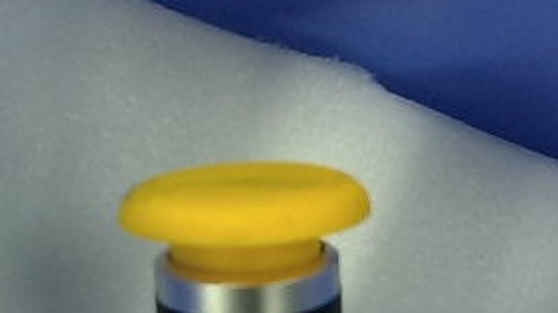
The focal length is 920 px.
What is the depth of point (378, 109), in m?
0.188
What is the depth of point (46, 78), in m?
0.186
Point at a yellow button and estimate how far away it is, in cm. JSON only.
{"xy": [232, 220], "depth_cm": 13.5}
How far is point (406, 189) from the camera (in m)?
0.190
